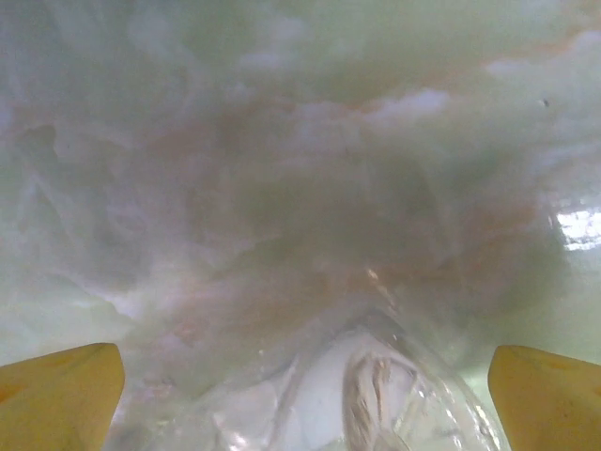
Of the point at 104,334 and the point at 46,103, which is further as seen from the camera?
the point at 104,334

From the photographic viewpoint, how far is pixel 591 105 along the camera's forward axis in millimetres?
76

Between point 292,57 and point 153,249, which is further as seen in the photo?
point 153,249

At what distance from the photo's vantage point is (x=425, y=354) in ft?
0.35

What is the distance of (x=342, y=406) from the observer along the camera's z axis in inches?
4.50

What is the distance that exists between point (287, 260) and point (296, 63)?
5.1cm

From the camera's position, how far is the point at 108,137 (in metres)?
0.10

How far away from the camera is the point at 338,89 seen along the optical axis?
0.276 ft

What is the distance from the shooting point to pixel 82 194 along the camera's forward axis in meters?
0.11

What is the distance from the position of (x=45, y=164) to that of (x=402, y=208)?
101mm

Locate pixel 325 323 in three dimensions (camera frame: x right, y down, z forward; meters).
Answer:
(0.007, 0.029, 0.109)

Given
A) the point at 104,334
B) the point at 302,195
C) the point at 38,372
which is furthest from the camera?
the point at 104,334

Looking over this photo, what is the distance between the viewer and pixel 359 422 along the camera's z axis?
0.367ft

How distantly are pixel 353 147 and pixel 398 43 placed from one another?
2.4cm

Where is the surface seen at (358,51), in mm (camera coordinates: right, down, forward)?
(13, -38, 80)

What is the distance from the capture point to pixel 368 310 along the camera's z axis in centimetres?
10.4

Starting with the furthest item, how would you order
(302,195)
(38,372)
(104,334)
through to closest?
(104,334), (302,195), (38,372)

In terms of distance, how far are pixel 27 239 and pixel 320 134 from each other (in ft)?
0.33

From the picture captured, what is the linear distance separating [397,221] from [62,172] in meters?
0.10

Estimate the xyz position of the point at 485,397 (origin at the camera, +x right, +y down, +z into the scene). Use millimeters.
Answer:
(54, 51, 108)

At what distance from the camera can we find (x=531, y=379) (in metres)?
0.07

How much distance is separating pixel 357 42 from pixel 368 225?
4.3 cm

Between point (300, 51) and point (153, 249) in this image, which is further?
point (153, 249)
